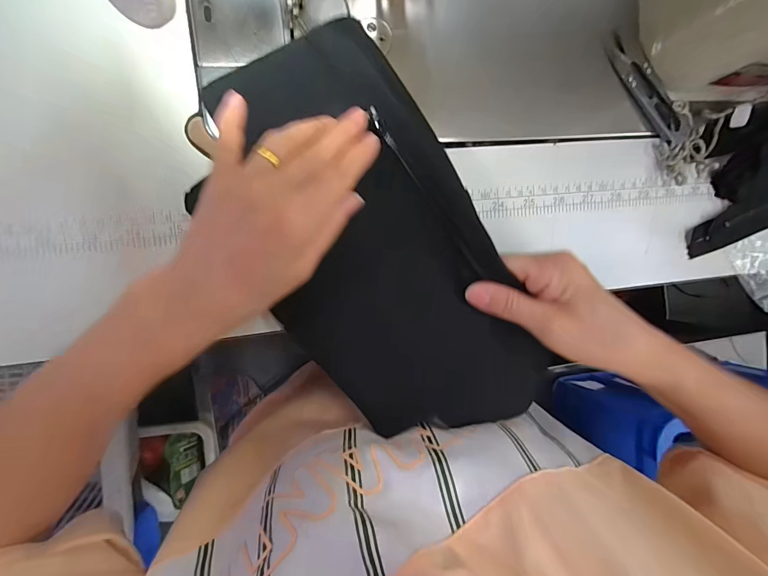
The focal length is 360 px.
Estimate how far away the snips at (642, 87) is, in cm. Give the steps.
Opposite edges: (610, 35), (679, 142)
True size: about 10.0 cm
Size in pixels = sqrt((679 - 610)^2 + (142 - 35)^2) = 127 px
Distance from the camera = focal length * true size / size in pixels = 360 * 10.0 / 127 = 28.3 cm
